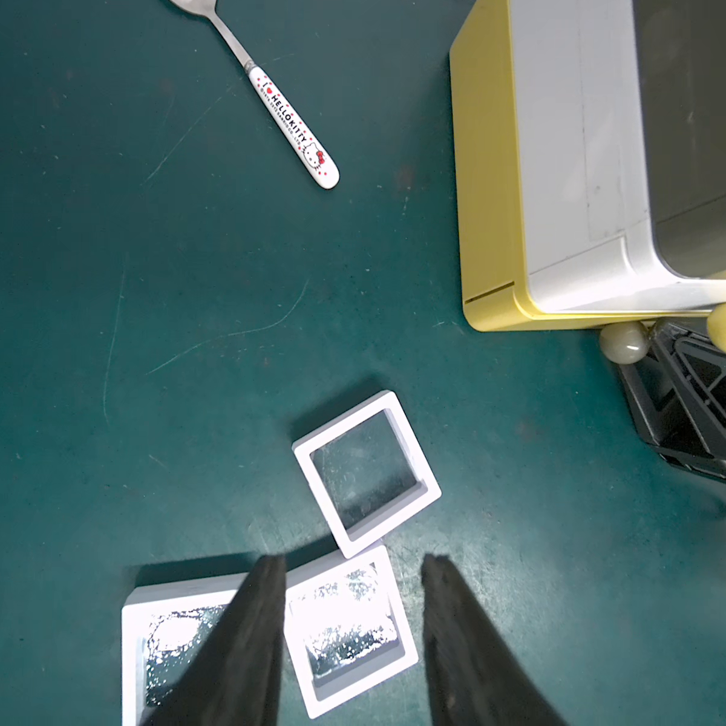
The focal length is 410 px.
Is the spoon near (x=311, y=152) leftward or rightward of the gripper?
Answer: Hmm, left.
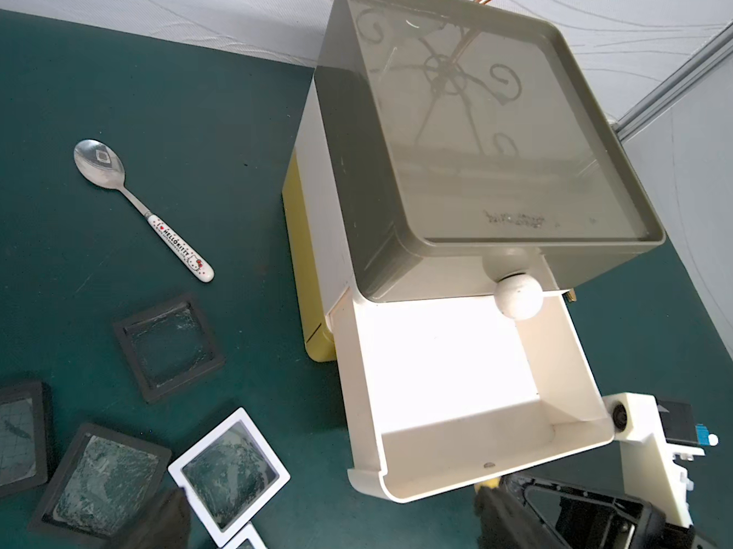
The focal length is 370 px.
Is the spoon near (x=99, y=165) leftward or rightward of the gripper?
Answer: Hmm, left.
